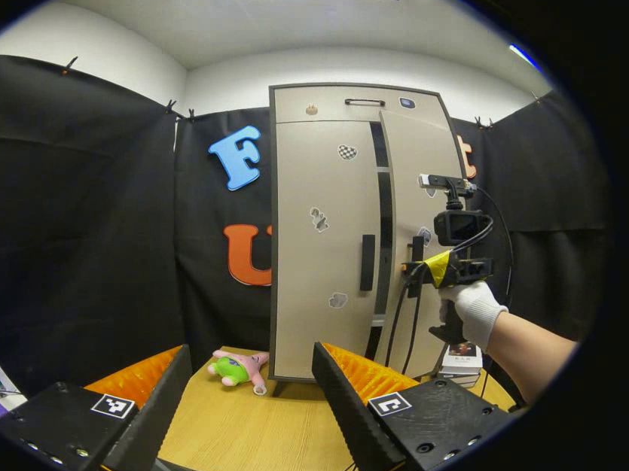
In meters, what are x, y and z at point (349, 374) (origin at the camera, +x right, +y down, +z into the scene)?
(0.024, 0.084, 0.111)

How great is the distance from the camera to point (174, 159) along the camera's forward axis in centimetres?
98.7

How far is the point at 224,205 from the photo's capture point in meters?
1.065

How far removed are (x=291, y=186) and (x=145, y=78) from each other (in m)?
1.561

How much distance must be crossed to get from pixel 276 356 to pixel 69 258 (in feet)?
2.530

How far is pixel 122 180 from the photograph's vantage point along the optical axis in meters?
0.705

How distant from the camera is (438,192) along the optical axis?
559 millimetres

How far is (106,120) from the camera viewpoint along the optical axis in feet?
1.901

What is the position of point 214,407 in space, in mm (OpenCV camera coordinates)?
(-286, 657, 557)

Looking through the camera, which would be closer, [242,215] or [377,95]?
[377,95]

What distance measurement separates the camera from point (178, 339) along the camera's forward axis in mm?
941

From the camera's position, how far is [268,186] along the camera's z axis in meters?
1.077

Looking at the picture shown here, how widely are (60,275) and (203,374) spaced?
69.6 centimetres

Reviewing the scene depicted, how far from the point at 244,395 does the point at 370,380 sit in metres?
0.813

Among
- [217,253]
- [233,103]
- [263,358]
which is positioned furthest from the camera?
[233,103]

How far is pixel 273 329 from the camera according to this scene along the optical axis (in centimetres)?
57.5

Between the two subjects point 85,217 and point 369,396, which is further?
point 85,217

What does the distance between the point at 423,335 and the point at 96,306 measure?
1082 millimetres

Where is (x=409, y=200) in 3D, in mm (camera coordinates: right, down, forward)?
(233, -95, 548)

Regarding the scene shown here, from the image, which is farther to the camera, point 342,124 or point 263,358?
point 263,358

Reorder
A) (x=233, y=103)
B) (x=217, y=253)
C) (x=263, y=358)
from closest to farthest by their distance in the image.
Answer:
(x=263, y=358), (x=217, y=253), (x=233, y=103)

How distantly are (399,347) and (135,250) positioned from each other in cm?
101.2

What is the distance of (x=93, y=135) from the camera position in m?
0.537
